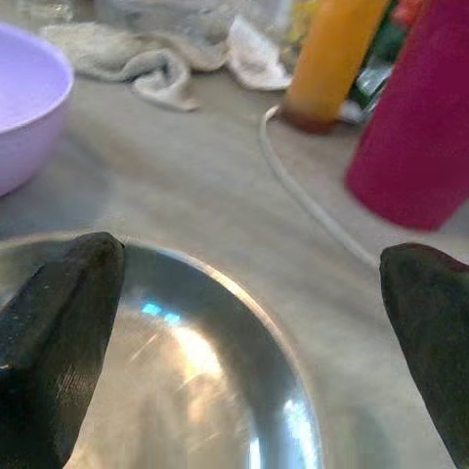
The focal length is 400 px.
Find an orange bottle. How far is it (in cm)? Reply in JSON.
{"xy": [343, 26], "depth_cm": 30.6}
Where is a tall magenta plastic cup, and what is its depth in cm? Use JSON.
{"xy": [454, 107], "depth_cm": 23.0}
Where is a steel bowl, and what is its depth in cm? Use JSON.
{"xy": [204, 383], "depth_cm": 15.4}
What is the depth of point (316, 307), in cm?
21.0
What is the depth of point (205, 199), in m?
0.26
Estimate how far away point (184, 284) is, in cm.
16.8
